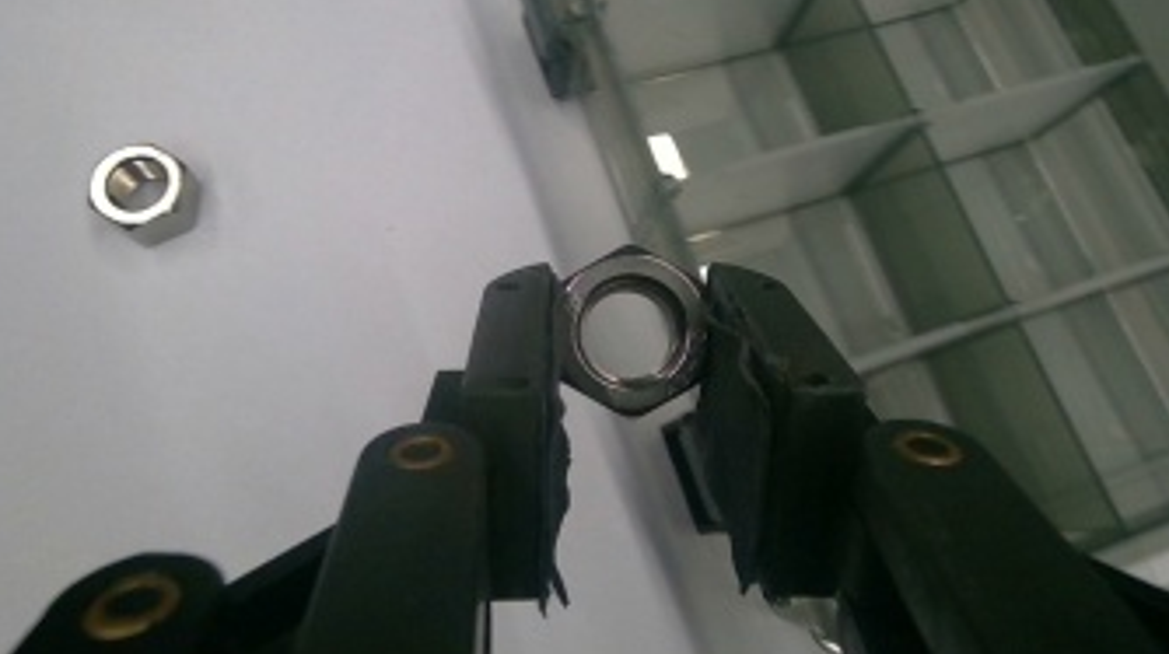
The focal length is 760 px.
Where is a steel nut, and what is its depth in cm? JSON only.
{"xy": [631, 271], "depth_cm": 10.1}
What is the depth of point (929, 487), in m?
0.064
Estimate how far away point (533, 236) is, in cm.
20.0
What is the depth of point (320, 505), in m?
0.175
